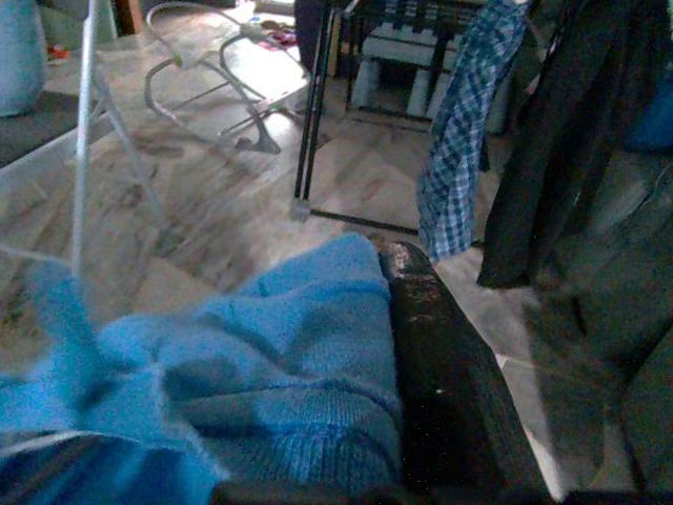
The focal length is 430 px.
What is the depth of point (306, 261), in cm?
9.3
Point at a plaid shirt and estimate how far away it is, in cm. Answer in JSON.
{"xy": [462, 126], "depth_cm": 70.8}
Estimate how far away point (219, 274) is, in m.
1.082
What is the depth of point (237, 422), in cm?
6.1
